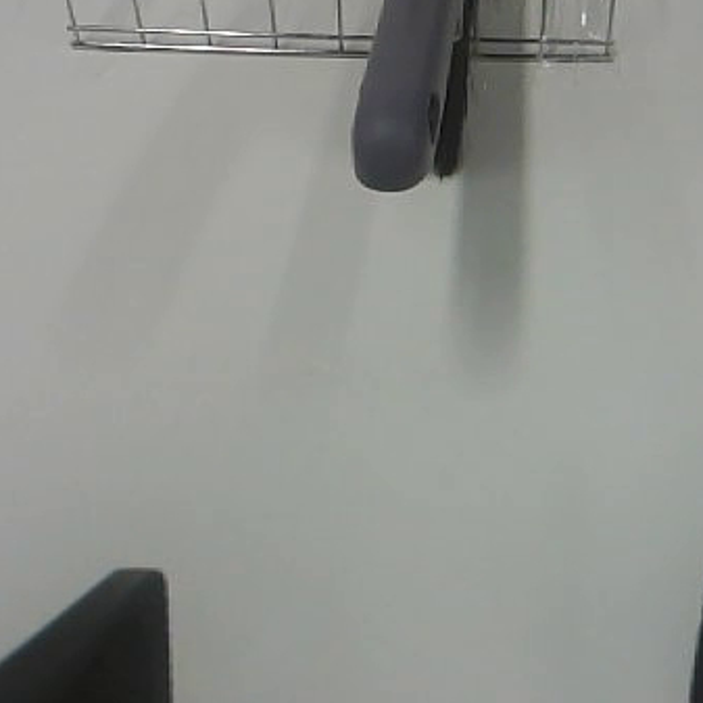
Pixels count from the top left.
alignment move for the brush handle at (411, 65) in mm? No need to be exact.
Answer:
left by 1 millimeter; up by 42 millimeters
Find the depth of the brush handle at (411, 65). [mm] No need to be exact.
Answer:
around 361 millimeters
